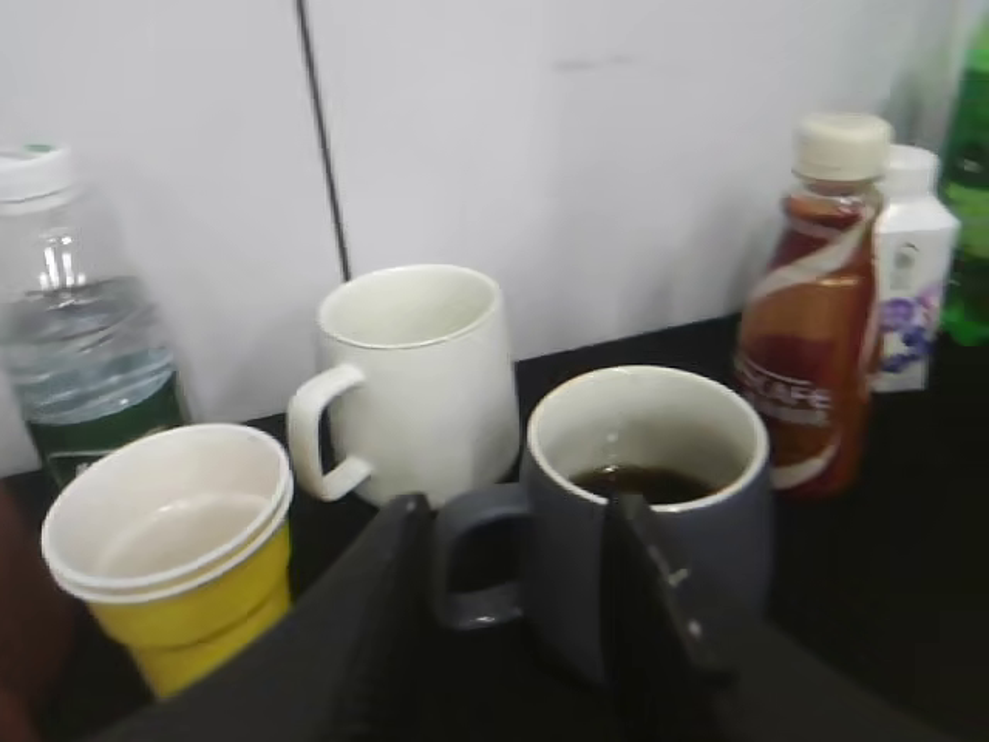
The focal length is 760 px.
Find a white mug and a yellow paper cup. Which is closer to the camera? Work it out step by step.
White mug: at (418, 382), depth ≈ 31.8 cm
Yellow paper cup: at (166, 537), depth ≈ 27.0 cm
Comparison: 27.0 < 31.8
Answer: yellow paper cup
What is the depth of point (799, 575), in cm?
29.6
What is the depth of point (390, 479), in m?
0.339
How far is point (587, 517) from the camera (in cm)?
22.9
